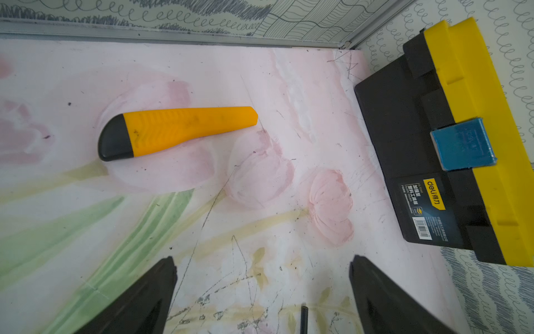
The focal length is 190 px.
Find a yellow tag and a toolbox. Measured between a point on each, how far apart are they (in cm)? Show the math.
Yellow tag: pixel (433, 198), depth ≈ 33.6 cm
Toolbox: pixel (398, 121), depth ≈ 35.5 cm
Gap in the image plane ≈ 14.1 cm
Depth gap = 35.5 − 33.6 = 1.9 cm
Distance = √(gap in the image plane² + depth gap²) = √(14.1² + 1.9²) = 14.2 cm
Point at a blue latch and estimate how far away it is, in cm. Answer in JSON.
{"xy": [462, 147], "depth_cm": 28.4}
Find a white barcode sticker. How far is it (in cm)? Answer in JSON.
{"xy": [422, 228], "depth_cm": 35.9}
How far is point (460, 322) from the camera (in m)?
0.46
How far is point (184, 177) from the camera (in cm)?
17.9
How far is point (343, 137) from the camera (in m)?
0.35
